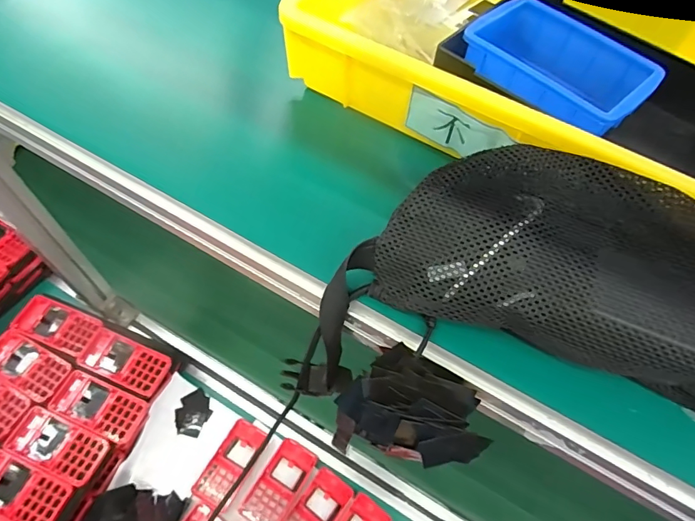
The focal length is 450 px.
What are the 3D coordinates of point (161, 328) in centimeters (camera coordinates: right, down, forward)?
(-34.2, 12.6, 83.4)

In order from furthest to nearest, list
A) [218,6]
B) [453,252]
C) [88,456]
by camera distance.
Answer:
[218,6]
[88,456]
[453,252]

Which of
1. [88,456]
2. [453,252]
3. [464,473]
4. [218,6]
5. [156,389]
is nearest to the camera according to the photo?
[453,252]

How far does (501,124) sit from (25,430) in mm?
713

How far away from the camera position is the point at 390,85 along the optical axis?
0.37 m

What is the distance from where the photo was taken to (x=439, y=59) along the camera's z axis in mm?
379

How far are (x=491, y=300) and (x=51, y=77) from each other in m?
0.80

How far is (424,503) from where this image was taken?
0.70 meters

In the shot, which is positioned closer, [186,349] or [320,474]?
[320,474]

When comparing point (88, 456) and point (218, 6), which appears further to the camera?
point (218, 6)

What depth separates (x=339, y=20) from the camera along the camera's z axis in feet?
1.36

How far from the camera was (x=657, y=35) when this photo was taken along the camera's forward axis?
0.48 m

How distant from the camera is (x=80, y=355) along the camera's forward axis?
682 mm

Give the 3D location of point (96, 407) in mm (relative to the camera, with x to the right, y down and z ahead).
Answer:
(-361, 212, 653)

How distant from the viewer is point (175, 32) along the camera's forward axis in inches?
33.25

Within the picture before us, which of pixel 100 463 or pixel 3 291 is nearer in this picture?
pixel 100 463

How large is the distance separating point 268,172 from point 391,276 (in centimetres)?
77.5

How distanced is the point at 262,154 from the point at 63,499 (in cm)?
71.3

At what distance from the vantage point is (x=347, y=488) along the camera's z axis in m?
0.68

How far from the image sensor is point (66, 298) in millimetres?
864

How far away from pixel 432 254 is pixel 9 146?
519 mm

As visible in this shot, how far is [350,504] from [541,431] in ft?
1.50

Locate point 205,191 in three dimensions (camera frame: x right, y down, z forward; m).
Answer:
(-0.315, -0.152, 1.006)
